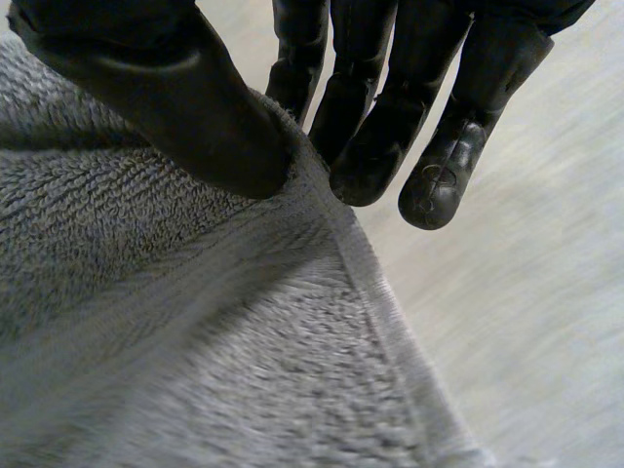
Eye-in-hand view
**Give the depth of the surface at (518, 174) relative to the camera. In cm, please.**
52.0 cm

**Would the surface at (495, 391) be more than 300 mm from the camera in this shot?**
Yes

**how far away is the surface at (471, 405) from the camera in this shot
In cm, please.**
52.0 cm

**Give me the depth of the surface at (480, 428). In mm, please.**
516 mm

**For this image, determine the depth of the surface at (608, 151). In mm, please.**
499 mm

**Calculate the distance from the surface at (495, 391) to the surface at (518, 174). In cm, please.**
29.6 cm

